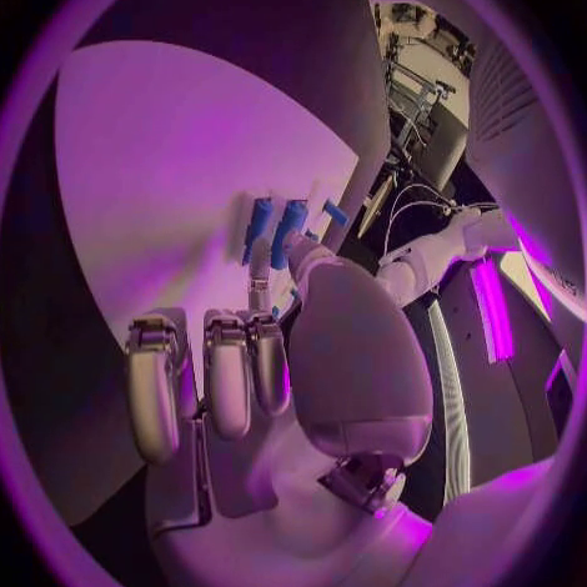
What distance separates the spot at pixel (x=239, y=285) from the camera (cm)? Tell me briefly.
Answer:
17.8 centimeters from the camera.
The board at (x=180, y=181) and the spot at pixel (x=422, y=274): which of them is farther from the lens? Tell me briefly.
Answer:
The spot at pixel (x=422, y=274).
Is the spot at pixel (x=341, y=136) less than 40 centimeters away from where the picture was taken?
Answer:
yep
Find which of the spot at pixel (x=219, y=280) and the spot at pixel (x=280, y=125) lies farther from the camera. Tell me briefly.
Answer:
It would be the spot at pixel (x=219, y=280).
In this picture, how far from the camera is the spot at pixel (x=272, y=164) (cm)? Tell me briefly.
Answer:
Its depth is about 11.7 centimeters.
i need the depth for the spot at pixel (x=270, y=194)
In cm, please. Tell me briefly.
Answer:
Roughly 13.5 centimeters from the viewpoint.
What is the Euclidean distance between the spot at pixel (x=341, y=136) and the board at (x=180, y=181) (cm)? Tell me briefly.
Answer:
Looks like 19.6 centimeters.
